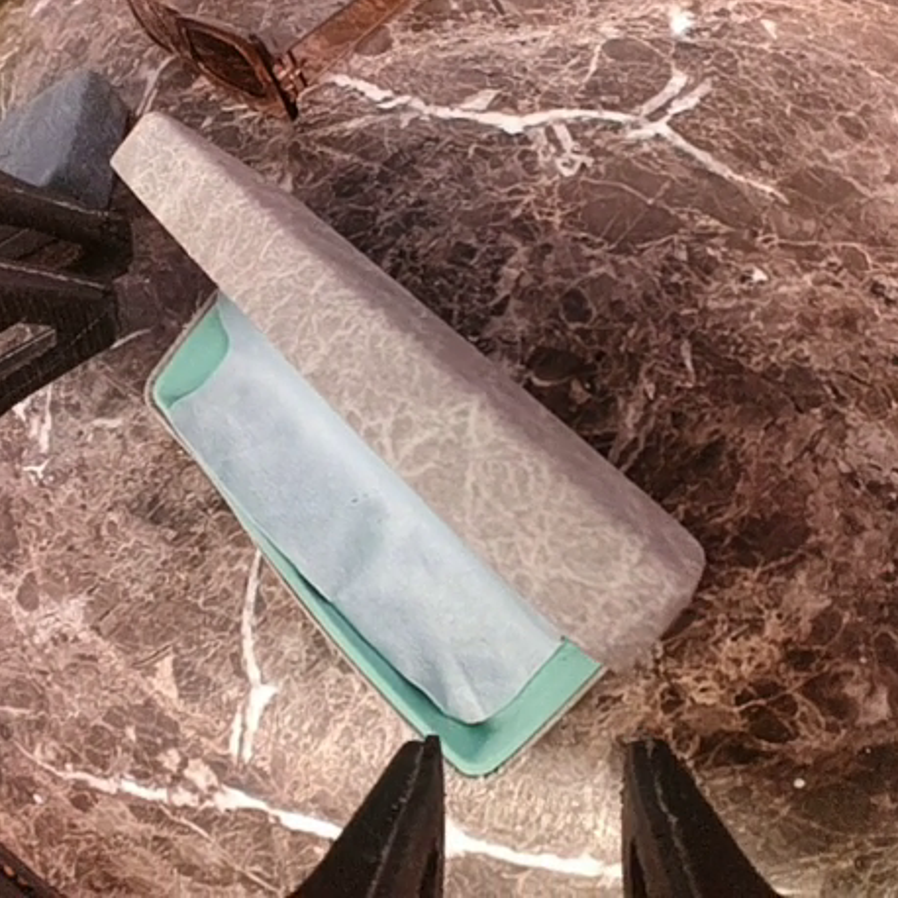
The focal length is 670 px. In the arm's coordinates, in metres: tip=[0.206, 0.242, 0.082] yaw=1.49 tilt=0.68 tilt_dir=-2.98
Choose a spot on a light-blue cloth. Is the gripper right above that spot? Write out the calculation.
Light-blue cloth: at (281, 455)
Spot straight below the gripper: (582, 700)
Gap right in the image ≈ -0.090 m
Gap up in the image ≈ 0.064 m
Image right, in the arm's axes = (cos(yaw), sin(yaw)) = (cos(1.49), sin(1.49)) = (0.081, 0.997)
Image up, in the arm's axes = (-sin(yaw), cos(yaw)) = (-0.997, 0.081)
Move = gap right × image right + gap up × image up = -0.090 × (0.081, 0.997) + 0.064 × (-0.997, 0.081) = (-0.071, -0.085) m
Goal = tip + move = (0.206, 0.242) + (-0.071, -0.085) = (0.135, 0.157) m
Length of the move = √((-0.071)² + (-0.085)²) = 0.111 m
Lined up (within 0.02 m)? 0.111 ≥ 0.02, so no
